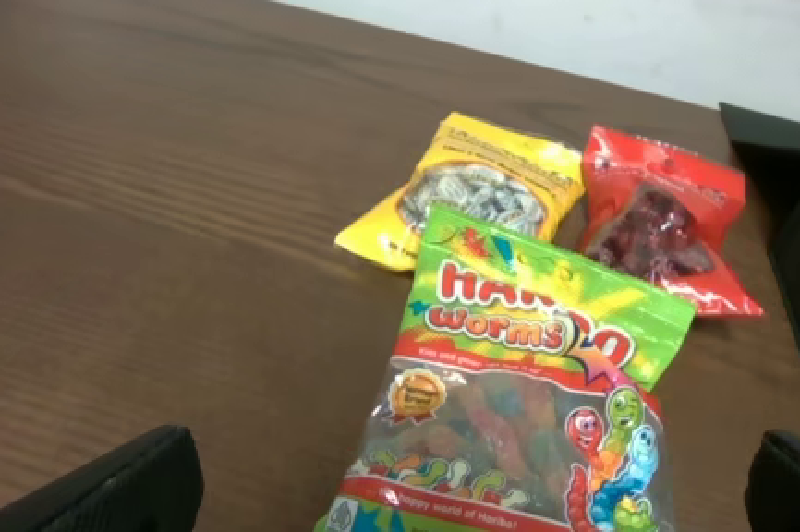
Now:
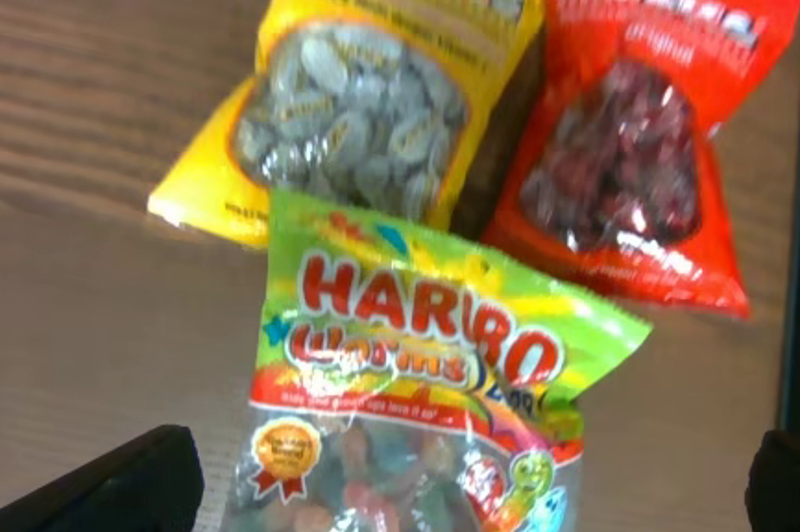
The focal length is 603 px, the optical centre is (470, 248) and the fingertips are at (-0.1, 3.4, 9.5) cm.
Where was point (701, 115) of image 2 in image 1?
[698, 220]
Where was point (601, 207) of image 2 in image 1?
[642, 259]
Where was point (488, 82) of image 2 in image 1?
[557, 203]
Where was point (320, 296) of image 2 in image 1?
[452, 287]
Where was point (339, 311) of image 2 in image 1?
[465, 298]
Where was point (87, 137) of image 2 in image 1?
[294, 220]
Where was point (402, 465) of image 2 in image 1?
[514, 406]
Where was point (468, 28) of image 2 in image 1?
[542, 178]
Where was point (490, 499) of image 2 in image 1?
[591, 445]
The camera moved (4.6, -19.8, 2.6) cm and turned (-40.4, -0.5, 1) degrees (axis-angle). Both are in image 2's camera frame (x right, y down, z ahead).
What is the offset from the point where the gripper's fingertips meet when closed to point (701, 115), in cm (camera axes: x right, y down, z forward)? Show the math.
In image 1: (698, 220)
Lens distortion: small
Corrected for the turn = (698, 220) rotated by (40.4, 0.5, -1) degrees = (785, -324)
Disparity in y = -324 - 115 = -439 px
Pixels from centre = -324 - 248 = -572 px
Depth = (focal length · move down - pixels from centre · move ahead) / disparity = (603 · (-19.8) - (-572) · 2.6) / (-439) = (-11939.4 - (-1487.2)) / (-439) = -10452.2 / (-439) = 23.8 cm
Right of the camera = (x - centre x) · depth / focal length = (701 - 470) · 23.8 / 603 = 9.1 cm
Down from the camera = (y - centre y) · depth / focal length = (115 - 248) · 23.8 / 603 = -5.2 cm
From the fingertips = (right, down, depth) - fingertips = (9.1, -5.2, 23.8) - (-0.1, 3.4, 9.5) = (9.2, -8.6, 14.3) cm
Would the fingertips close on that exact spot? no
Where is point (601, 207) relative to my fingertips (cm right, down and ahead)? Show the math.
In image 1: (642, 259)
Lens distortion: small
Corrected for the turn = (642, 259) rotated by (40.4, 0.5, -1) degrees = (695, -252)
Disparity in y = -252 - 207 = -459 px
Pixels from centre = -252 - 248 = -500 px
Depth = (focal length · move down - pixels from centre · move ahead) / disparity = (603 · (-19.8) - (-500) · 2.6) / (-459) = (-11939.4 - (-1300)) / (-459) = -10639.4 / (-459) = 23.2 cm
Right of the camera = (x - centre x) · depth / focal length = (601 - 470) · 23.2 / 603 = 5.0 cm
Down from the camera = (y - centre y) · depth / focal length = (207 - 248) · 23.2 / 603 = -1.6 cm
From the fingertips = (right, down, depth) - fingertips = (5.0, -1.6, 23.2) - (-0.1, 3.4, 9.5) = (5.1, -5.0, 13.7) cm
Would the fingertips close on that exact spot? no
